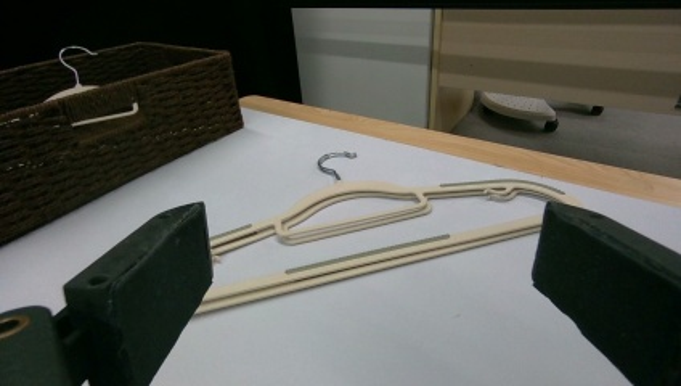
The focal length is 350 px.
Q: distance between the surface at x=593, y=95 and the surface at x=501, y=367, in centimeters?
132.4 cm
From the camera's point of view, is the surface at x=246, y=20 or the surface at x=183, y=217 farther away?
The surface at x=246, y=20
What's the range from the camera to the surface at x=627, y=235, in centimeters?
7.1 cm
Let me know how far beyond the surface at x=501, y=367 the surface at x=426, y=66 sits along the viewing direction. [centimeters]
124.2 cm
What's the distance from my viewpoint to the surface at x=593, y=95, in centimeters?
119.8 cm
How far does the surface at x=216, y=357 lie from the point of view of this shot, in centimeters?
24.4 cm
